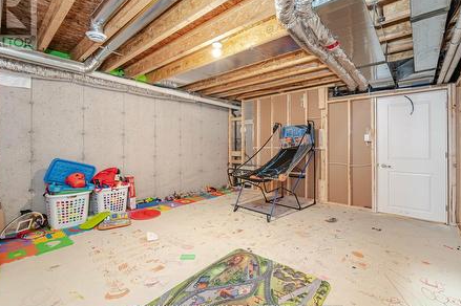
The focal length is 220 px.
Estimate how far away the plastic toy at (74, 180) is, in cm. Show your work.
Endpoints: (65, 180), (85, 180)
True size: about 30.4 cm
Size in pixels = 85 - 65 = 20 px
Distance = focal length * true size / size in pixels = 220 * 30.4 / 20 = 334.4 cm
